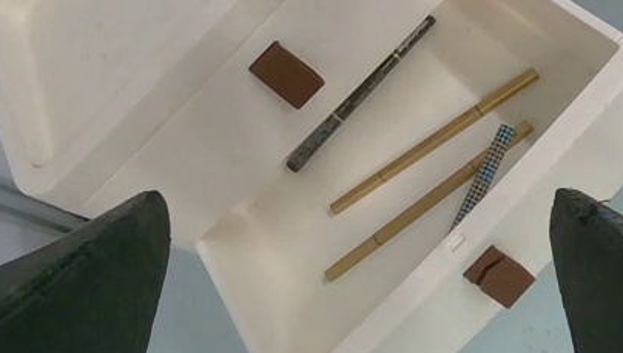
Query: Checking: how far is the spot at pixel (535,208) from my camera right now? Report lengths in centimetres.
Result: About 30.5 cm
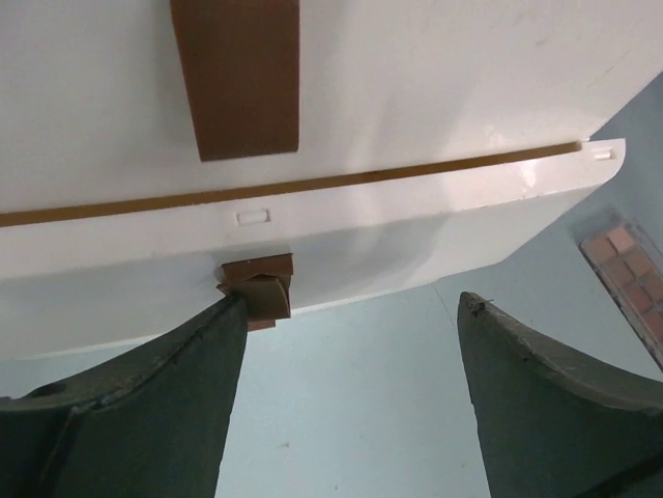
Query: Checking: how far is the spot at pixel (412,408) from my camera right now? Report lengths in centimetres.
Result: About 25.4 cm
